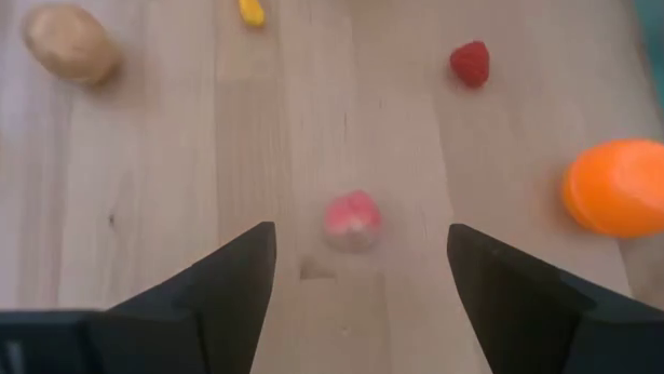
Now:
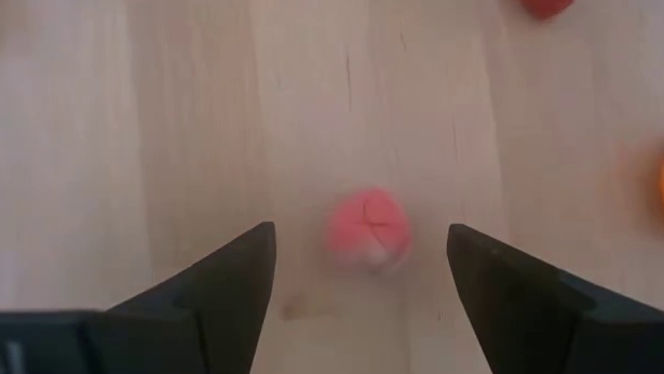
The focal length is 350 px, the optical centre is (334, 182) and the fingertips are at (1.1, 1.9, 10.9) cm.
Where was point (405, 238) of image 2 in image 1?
[378, 223]
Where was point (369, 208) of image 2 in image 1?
[355, 202]
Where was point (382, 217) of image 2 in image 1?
[363, 208]
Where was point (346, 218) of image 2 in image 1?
[340, 210]
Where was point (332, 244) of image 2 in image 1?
[331, 227]
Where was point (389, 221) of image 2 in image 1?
[367, 211]
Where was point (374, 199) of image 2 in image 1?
[358, 197]
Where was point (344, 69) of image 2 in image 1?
[343, 120]
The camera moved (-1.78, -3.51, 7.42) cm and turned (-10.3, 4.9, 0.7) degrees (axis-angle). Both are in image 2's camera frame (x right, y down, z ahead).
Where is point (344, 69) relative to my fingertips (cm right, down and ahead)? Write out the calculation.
In image 1: (343, 120)
Lens distortion: small
Corrected for the turn = (343, 120) rotated by (10.3, -4.9, -0.7) degrees = (311, 52)
Shift in x = 311 - 344 = -33 px
Pixels from centre = 311 - 334 = -23 px
Depth = (focal length * move right - pixels from centre * move ahead) / shift = (350 * (-1.78) - (-23) * 7.42) / (-33) = (-623 - (-170.66)) / (-33) = -452.34 / (-33) = 13.7 cm
Right of the camera = (x - centre x) * depth / focal length = (344 - 334) * 13.7 / 350 = 0.4 cm
Down from the camera = (y - centre y) * depth / focal length = (69 - 182) * 13.7 / 350 = -4.4 cm
From the fingertips = (right, down, depth) - fingertips = (0.4, -4.4, 13.7) - (1.1, 1.9, 10.9) = (-0.7, -6.3, 2.8) cm
Would the fingertips close on that exact spot? no
